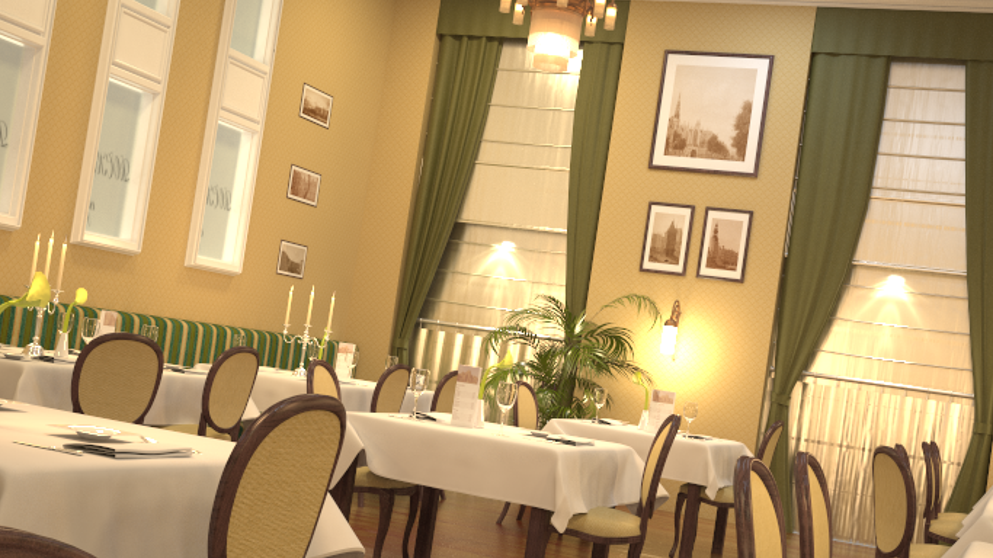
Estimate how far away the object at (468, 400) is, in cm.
582.6
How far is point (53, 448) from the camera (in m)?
2.720
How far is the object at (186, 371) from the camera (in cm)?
709.1
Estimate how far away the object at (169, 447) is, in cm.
310.0
